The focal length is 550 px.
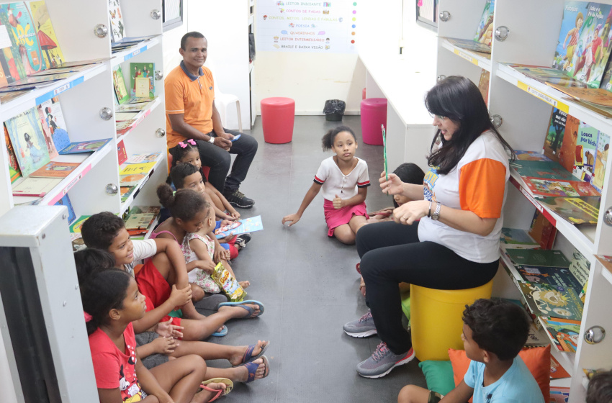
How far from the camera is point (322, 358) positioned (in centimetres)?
252

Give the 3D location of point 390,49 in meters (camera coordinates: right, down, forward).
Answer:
(1.04, -1.88, 6.82)

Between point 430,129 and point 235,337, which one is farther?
point 430,129

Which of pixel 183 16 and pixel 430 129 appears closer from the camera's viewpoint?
pixel 430 129

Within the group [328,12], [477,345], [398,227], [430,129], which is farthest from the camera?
[328,12]

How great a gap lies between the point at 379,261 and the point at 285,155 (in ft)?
10.8

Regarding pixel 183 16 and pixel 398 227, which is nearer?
pixel 398 227

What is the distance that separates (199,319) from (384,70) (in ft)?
12.3

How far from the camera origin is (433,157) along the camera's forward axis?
93.8 inches

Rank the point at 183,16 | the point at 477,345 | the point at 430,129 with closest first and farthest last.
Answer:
1. the point at 477,345
2. the point at 430,129
3. the point at 183,16

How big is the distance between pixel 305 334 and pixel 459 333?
75 centimetres

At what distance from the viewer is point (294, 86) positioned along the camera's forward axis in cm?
703

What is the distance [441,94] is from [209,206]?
133cm

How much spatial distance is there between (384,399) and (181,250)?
4.14 feet

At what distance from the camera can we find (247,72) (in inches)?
236

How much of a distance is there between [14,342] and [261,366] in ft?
4.69

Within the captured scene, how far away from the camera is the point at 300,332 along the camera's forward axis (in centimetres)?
271

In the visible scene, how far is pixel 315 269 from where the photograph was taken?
3.33 meters

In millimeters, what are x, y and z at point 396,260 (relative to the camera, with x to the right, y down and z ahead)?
(370, 243, 2264)

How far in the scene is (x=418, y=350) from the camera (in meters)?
2.44

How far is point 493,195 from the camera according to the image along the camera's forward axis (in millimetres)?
2066

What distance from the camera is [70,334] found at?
1.06 metres

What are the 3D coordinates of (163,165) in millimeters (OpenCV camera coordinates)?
(-948, -236, 3668)
